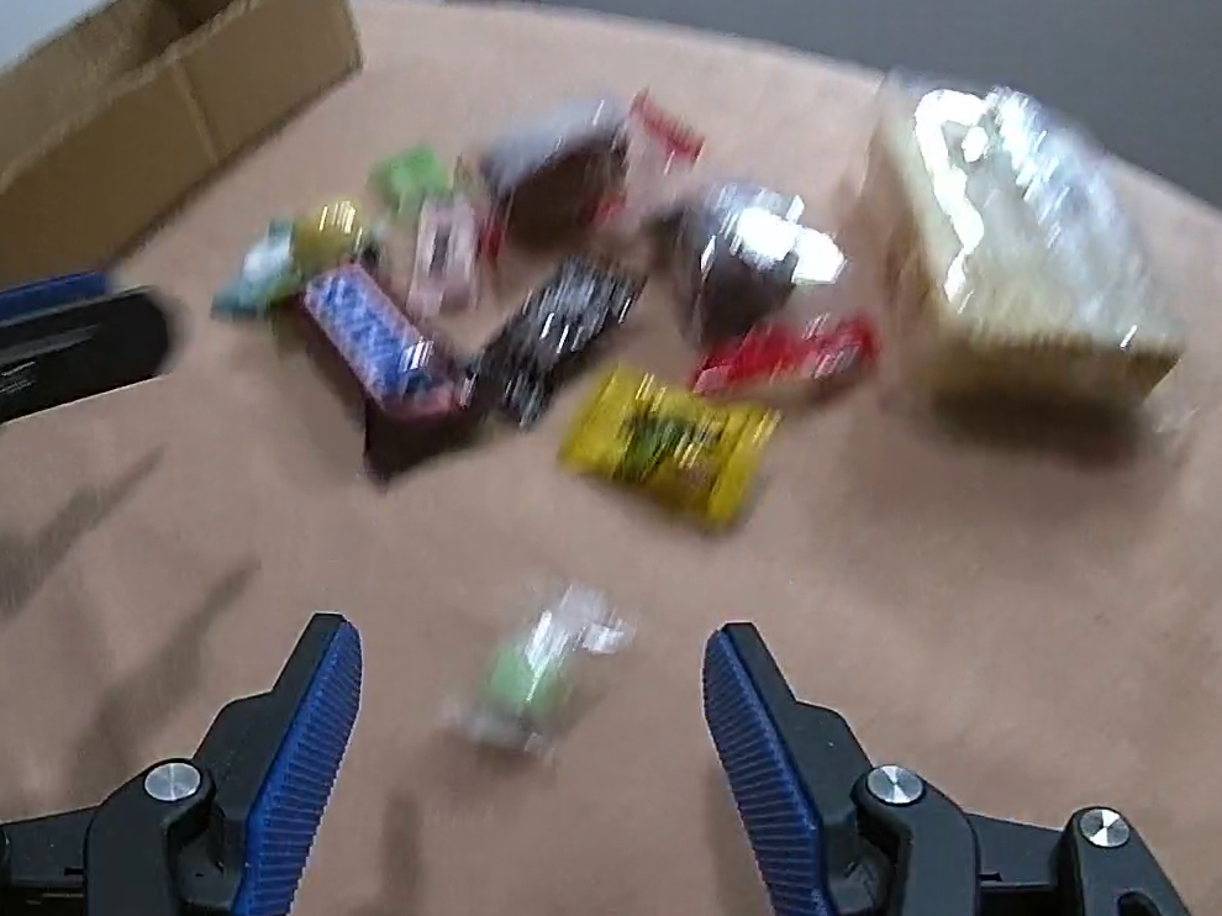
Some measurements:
A grasp on the small packet at (640, 433) requires a jaw opening of about 3 centimetres.
Relative to the camera, the small packet at (640, 433) sits at a depth of 18 centimetres.
